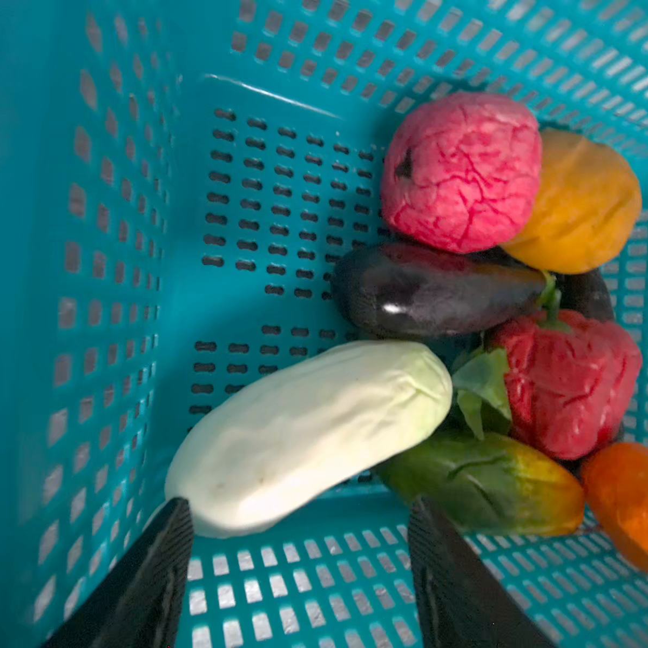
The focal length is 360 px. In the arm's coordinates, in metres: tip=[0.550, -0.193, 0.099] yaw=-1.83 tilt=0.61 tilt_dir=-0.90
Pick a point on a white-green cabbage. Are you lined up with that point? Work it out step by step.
White-green cabbage: at (311, 438)
Where the gripper would land if it went straight down: (256, 471)
Offset right in the picture ≈ 0.022 m
Offset up in the picture ≈ 0.008 m
Picture right, in the arm's axes = (cos(yaw), sin(yaw)) = (cos(-1.83), sin(-1.83)) = (-0.256, -0.967)
Picture up, in the arm's axes = (-sin(yaw), cos(yaw)) = (0.967, -0.256)
Move = offset right × picture right + offset up × picture up = 0.022 × (-0.256, -0.967) + 0.008 × (0.967, -0.256) = (0.002, -0.023) m
Goal = tip + move = (0.550, -0.193) + (0.002, -0.023) = (0.552, -0.216) m
Length of the move = √(0.002² + (-0.023)²) = 0.023 m
Lined up (within 0.02 m)? 0.023 ≥ 0.02, so no
